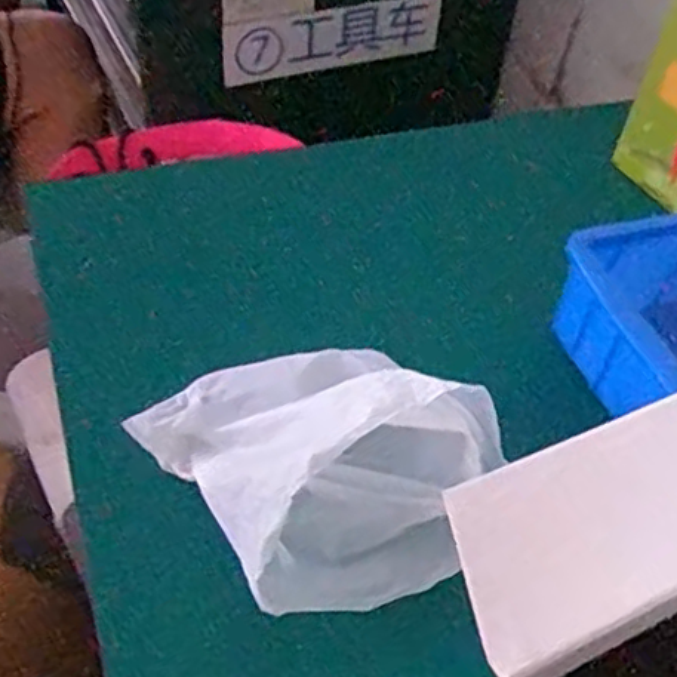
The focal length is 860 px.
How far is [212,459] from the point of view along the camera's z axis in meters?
0.465

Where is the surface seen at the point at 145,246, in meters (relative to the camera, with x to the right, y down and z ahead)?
(-0.156, -0.074, 0.705)

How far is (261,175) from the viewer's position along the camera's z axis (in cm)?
68.5

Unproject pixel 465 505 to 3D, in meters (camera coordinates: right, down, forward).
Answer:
(0.051, 0.067, 0.344)

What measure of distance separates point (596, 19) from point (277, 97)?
365 mm

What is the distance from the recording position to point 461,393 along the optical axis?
1.356ft

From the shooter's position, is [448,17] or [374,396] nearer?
[374,396]

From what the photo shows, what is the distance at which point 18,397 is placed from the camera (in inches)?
41.15

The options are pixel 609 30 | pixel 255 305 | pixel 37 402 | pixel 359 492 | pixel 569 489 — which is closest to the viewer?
pixel 569 489

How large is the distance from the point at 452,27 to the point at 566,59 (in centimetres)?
14.0

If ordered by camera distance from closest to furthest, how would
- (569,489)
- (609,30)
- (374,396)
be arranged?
1. (569,489)
2. (374,396)
3. (609,30)

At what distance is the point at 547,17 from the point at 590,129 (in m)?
0.278

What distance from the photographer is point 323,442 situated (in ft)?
1.307

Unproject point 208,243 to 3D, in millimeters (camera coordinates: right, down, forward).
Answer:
(-107, -78, 717)

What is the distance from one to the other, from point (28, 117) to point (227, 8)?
355 mm

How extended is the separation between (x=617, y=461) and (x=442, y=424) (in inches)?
3.56

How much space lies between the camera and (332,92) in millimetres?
1021

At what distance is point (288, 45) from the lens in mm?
938

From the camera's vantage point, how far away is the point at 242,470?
445mm

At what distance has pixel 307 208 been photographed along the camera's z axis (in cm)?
72.5

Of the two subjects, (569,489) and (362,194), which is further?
(362,194)

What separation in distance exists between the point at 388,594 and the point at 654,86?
0.441 m

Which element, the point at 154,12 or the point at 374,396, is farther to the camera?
the point at 154,12
